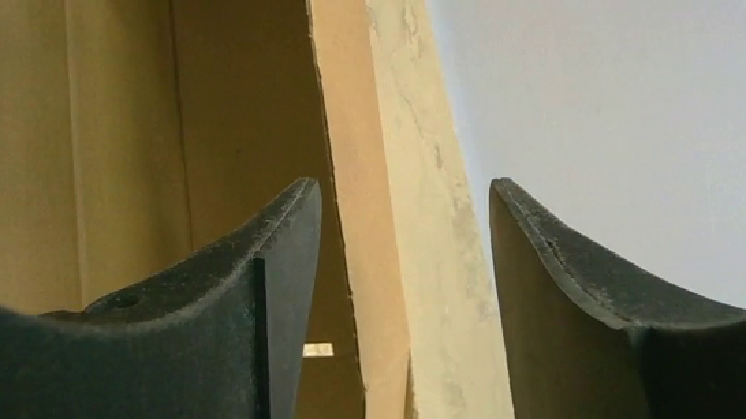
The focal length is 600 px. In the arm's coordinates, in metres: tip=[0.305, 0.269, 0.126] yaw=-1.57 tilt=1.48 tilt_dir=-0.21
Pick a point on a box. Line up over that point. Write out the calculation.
Box: pixel (94, 37)
Where the gripper would land: (69, 238)
Error right in the image ≈ -0.011 m (measured parallel to the ground, though from here the point appears right of the landing spot)
Error up in the image ≈ 0.072 m
Image right, in the arm's axes = (cos(yaw), sin(yaw)) = (cos(-1.57), sin(-1.57)) = (0.001, -1.000)
Image up, in the arm's axes = (-sin(yaw), cos(yaw)) = (1.000, 0.001)
Move = error right · image right + error up · image up = -0.011 · (0.001, -1.000) + 0.072 · (1.000, 0.001) = (0.072, 0.011) m
Target = tip + move = (0.305, 0.269) + (0.072, 0.011) = (0.377, 0.280) m
Distance to move = √(0.072² + 0.011²) = 0.073 m
Lined up already (within 0.02 m)? 0.073 ≥ 0.02, so no
